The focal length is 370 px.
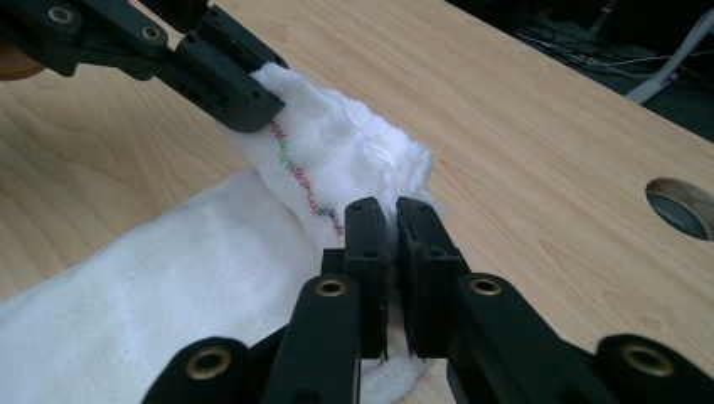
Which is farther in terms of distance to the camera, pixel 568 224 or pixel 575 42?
pixel 575 42

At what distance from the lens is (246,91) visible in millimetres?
129

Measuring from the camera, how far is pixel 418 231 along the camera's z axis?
8.4cm

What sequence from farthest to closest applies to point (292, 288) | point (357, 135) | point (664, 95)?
point (664, 95) → point (292, 288) → point (357, 135)

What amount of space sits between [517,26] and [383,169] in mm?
1841

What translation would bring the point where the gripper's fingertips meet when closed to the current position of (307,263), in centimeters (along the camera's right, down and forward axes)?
(-3.2, 2.0, 6.1)

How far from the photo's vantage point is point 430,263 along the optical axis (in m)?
0.074

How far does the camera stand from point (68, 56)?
106 mm

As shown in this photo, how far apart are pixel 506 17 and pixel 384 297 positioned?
1.719 m

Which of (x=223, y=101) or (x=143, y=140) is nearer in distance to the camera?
(x=223, y=101)

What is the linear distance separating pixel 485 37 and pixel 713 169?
7.89 inches

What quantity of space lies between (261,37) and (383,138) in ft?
0.772

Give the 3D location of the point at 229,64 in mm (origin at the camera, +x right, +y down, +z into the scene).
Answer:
(-44, -48, 128)

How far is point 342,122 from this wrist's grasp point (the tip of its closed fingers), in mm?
37

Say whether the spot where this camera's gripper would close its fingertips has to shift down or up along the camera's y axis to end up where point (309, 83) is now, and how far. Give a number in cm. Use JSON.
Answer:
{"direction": "up", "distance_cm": 5.0}

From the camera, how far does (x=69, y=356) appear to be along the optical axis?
0.143m

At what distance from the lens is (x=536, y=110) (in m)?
0.276

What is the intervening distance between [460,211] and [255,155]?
4.91 inches

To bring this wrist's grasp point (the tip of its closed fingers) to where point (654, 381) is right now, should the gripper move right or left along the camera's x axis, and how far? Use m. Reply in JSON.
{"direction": "right", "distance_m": 0.032}

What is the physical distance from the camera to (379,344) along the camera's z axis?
7.6 centimetres

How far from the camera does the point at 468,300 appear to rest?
6.6 centimetres

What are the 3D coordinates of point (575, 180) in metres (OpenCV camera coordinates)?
(0.142, -0.014, 0.234)

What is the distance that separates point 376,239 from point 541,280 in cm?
14.5

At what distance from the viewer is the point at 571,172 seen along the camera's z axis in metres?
0.238

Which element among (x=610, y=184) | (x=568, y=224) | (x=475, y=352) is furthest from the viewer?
(x=610, y=184)

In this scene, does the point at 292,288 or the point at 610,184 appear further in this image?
the point at 610,184

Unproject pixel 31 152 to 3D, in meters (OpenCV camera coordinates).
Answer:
(-0.188, -0.029, 0.210)
